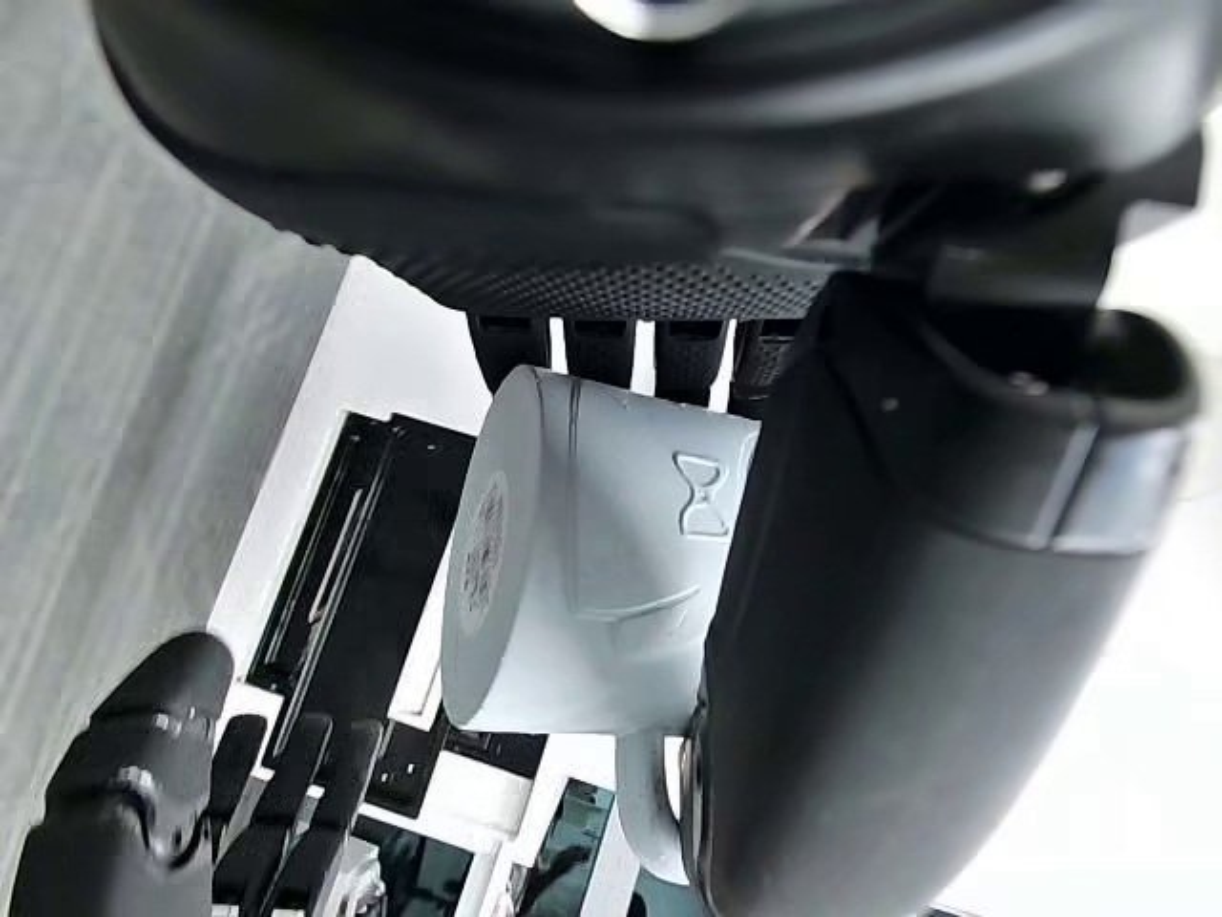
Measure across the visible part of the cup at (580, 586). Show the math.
True span ≈ 6.2 cm
Edge pixels: (546, 733), (627, 391)
Span in the image = √((627 - 546)² + (733 - 391)²) = 351 px
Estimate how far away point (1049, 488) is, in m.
0.039
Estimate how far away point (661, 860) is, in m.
0.088
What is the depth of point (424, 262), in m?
0.073
